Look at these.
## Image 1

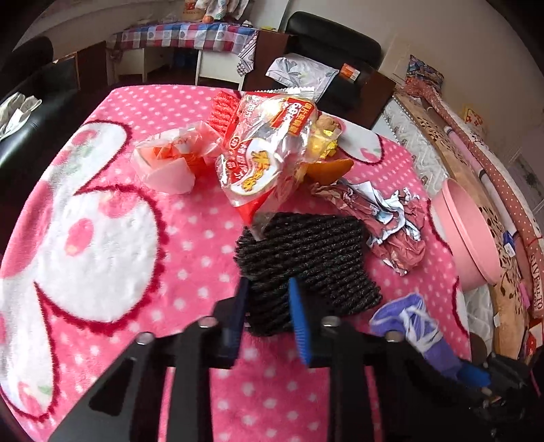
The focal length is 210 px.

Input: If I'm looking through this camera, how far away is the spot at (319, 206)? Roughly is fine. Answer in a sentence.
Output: The spot at (319, 206) is at a depth of 19 cm.
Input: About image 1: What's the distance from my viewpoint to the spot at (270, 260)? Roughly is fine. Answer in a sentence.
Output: Seen from the camera, the spot at (270, 260) lies at a depth of 13 cm.
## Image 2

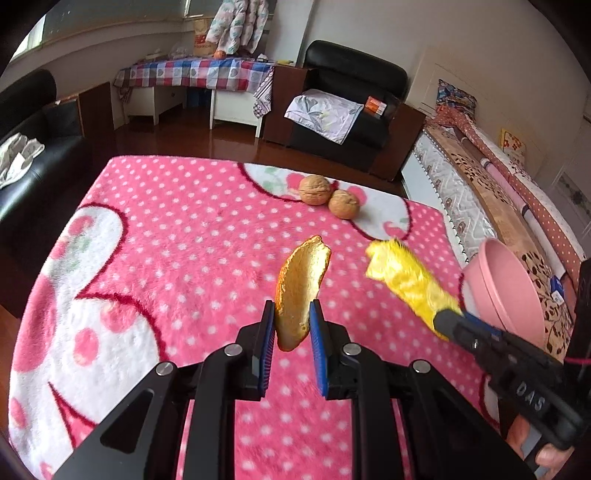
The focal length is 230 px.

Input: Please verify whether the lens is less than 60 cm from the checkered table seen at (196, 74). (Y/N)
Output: N
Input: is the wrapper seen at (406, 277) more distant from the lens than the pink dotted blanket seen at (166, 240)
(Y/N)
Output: N
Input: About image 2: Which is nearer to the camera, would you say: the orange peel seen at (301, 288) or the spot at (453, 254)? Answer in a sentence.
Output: Between the spot at (453, 254) and the orange peel seen at (301, 288), the nearer to the camera turns out to be the orange peel seen at (301, 288).
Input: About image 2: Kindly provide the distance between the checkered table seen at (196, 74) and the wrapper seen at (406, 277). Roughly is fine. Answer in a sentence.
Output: A straight line from the checkered table seen at (196, 74) to the wrapper seen at (406, 277) would be 162 cm long.
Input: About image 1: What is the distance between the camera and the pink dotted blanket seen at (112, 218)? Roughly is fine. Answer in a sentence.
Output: The estimated depth of the pink dotted blanket seen at (112, 218) from the camera is 13 cm.
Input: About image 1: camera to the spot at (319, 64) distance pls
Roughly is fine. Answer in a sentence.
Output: The spot at (319, 64) sits 110 cm from the camera.
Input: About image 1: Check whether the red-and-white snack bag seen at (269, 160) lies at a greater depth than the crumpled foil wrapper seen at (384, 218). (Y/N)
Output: N
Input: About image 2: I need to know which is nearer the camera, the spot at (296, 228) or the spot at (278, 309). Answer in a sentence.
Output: Of the two, the spot at (296, 228) and the spot at (278, 309), the one nearest the camera is the spot at (278, 309).
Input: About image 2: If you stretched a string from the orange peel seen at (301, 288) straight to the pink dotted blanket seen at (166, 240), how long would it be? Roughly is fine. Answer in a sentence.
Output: The estimated distance from the pink dotted blanket seen at (166, 240) to the orange peel seen at (301, 288) is 14 cm.
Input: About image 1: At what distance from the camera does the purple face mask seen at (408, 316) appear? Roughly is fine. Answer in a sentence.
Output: The purple face mask seen at (408, 316) is at a depth of 10 cm.
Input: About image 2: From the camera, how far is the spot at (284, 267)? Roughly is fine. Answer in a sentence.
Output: Along the camera's viewing axis, the spot at (284, 267) is 14 cm out.
